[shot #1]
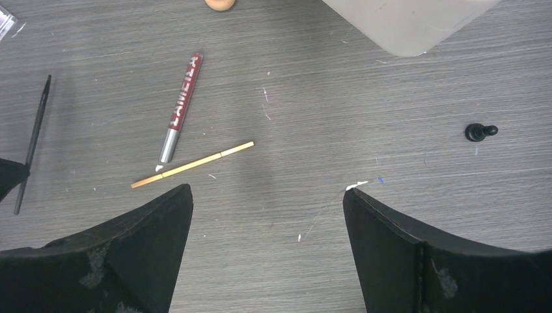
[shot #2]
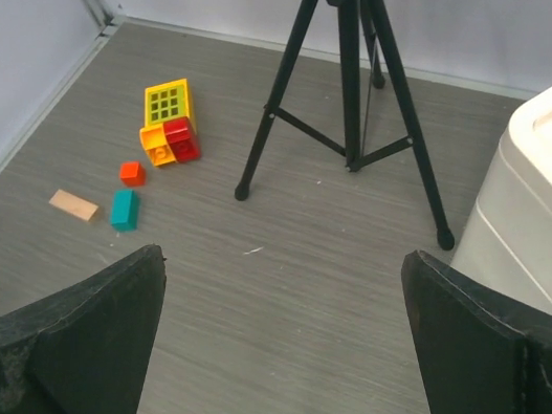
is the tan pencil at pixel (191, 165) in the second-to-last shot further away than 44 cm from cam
No.
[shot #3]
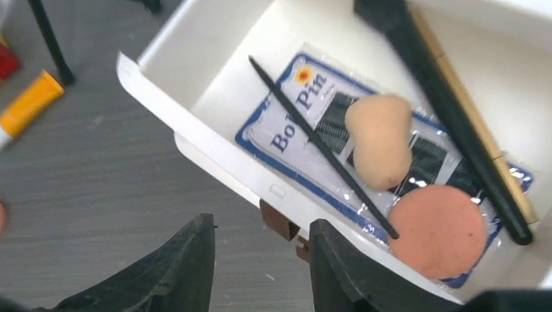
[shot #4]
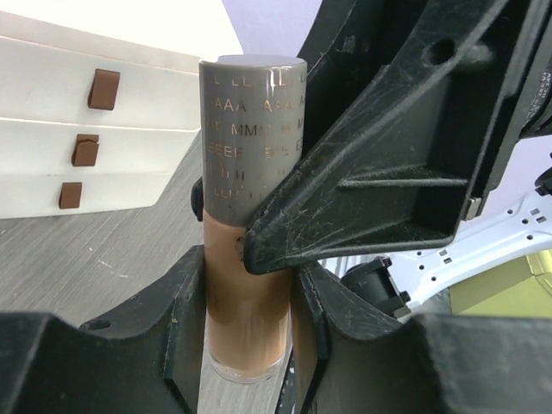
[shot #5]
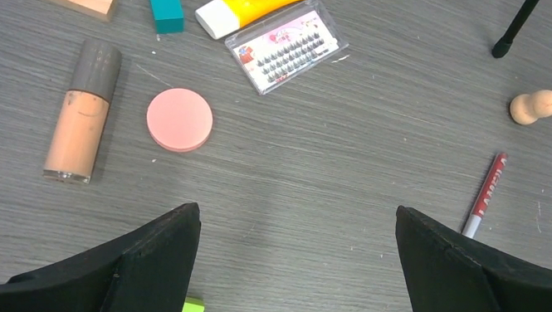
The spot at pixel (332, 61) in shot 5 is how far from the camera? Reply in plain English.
The scene depth at the spot at pixel (332, 61) in shot 5 is 38.9 cm.
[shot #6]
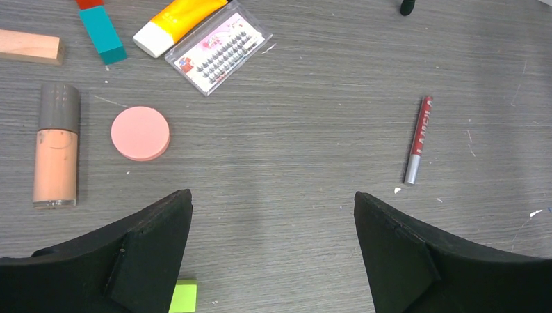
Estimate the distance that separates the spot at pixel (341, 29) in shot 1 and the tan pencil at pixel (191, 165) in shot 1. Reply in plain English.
Taking depth into account, the spot at pixel (341, 29) in shot 1 and the tan pencil at pixel (191, 165) in shot 1 are 23.4 cm apart.
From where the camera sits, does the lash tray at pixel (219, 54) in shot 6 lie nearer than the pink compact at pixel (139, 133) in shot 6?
No.
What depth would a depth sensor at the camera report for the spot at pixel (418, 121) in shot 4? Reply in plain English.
In camera coordinates, the spot at pixel (418, 121) in shot 4 has a depth of 12.4 cm.
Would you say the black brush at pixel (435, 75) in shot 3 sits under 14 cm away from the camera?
No.
